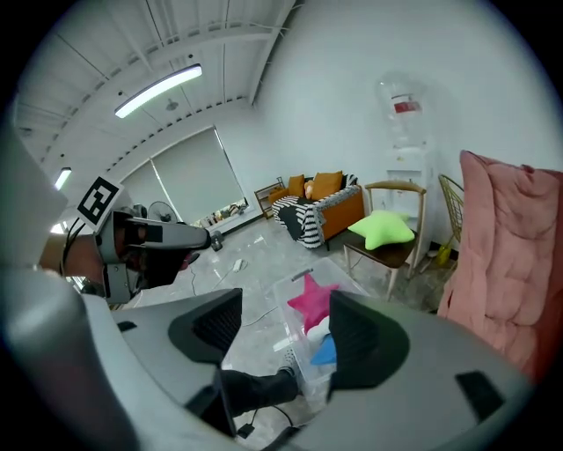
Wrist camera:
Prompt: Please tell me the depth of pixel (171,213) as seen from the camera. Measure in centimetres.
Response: Depth: 239.4 centimetres.

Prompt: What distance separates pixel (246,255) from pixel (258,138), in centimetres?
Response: About 263.3 centimetres, straight-line.

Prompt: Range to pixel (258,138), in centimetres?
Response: 276.8 centimetres, roughly.

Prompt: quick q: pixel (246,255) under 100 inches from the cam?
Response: Yes.

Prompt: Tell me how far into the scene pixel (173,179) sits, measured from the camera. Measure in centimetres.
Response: Approximately 248.0 centimetres.

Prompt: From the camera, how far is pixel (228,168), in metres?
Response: Maybe 2.857 metres.

